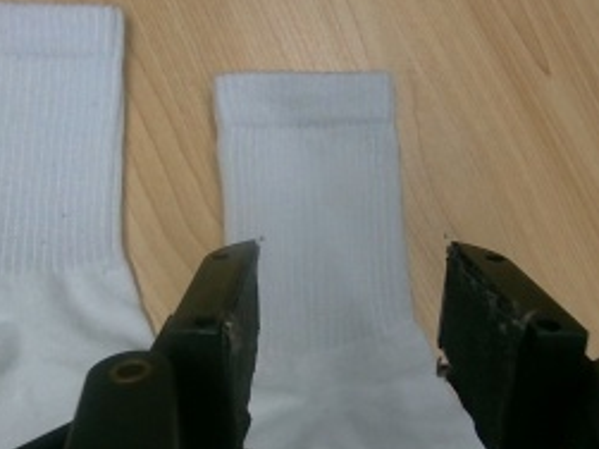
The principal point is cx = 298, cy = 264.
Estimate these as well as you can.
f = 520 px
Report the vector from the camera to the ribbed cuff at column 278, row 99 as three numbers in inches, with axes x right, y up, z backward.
(-0.3, 2.5, -7.8)
